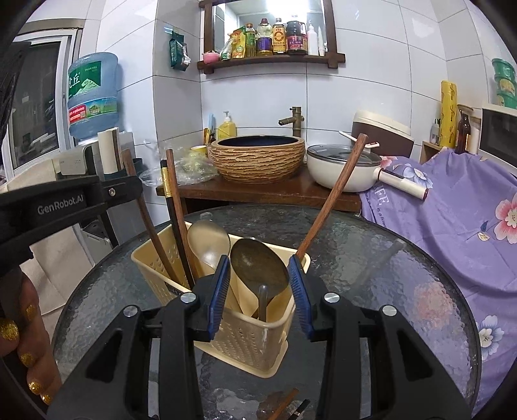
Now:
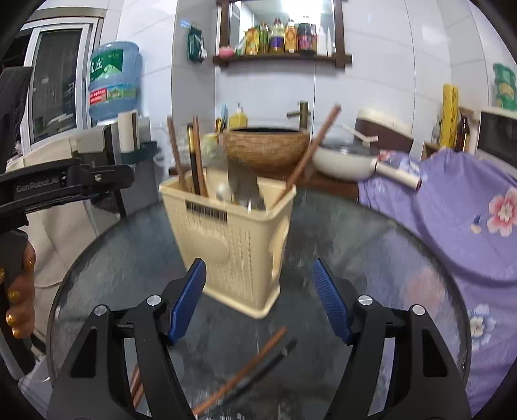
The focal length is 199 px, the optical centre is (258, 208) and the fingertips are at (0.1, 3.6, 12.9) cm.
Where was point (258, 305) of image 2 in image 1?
[265, 370]
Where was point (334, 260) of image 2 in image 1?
[342, 286]
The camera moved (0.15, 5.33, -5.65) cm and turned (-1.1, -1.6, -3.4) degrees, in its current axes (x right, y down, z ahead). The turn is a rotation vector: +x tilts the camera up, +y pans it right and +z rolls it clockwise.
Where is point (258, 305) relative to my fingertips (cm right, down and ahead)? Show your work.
In image 1: (265, 370)
Lens distortion: too large to triangulate
Depth by eye ≈ 22.3 cm
Right of the camera ≈ 0.0 cm
Down from the camera ≈ 11.9 cm
From the fingertips = (right, down, depth) − fingertips = (0.0, 11.9, 22.3) − (0.1, 3.6, 12.9) = (-0.1, 8.3, 9.4) cm
Would closing now pinch that exact spot? no
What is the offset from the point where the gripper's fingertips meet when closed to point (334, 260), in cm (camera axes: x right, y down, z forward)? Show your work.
In image 1: (342, 286)
Lens distortion: too large to triangulate
Depth by eye ≈ 32.6 cm
Right of the camera ≈ 13.5 cm
Down from the camera ≈ 9.2 cm
From the fingertips = (right, down, depth) − fingertips = (13.5, 9.2, 32.6) − (0.1, 3.6, 12.9) = (13.4, 5.6, 19.7) cm
Would closing now pinch that exact spot? no
